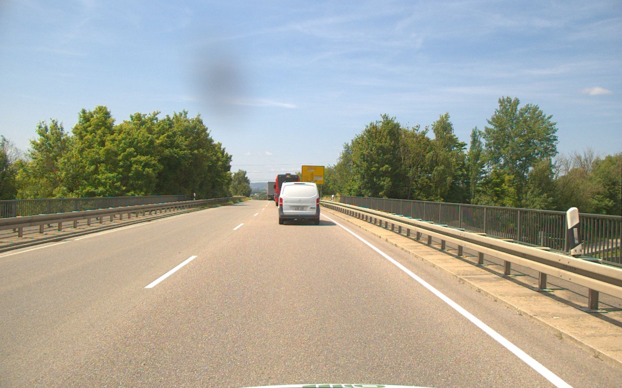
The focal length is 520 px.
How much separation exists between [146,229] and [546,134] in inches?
2344

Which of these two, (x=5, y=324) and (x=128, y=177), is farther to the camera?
(x=128, y=177)

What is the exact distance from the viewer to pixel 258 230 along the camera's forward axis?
19.8m

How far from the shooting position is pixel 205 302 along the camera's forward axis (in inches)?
281

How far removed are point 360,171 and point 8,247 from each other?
133 ft

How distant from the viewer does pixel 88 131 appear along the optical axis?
43.2 m

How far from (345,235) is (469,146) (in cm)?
4659

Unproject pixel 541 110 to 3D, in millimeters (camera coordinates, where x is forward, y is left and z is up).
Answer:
(68629, -29595, 10098)

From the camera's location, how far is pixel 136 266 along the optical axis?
10.6 metres

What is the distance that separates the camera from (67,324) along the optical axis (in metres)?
5.98

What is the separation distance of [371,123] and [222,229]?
118ft

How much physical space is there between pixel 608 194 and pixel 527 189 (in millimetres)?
21881

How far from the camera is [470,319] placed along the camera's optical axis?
246 inches

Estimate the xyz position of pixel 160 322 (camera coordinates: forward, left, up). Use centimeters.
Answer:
(599, 179, -144)

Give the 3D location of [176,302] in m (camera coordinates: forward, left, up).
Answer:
(7.19, 1.92, -1.47)

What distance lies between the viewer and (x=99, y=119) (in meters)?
43.3

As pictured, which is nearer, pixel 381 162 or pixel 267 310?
pixel 267 310

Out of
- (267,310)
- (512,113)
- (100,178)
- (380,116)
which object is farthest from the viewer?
(512,113)

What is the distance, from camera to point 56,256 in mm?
12458

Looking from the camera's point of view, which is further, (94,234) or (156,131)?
(156,131)

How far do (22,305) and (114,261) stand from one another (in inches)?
174

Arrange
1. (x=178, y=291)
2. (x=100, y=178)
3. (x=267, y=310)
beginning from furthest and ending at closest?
(x=100, y=178)
(x=178, y=291)
(x=267, y=310)

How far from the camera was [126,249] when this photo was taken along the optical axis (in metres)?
13.9
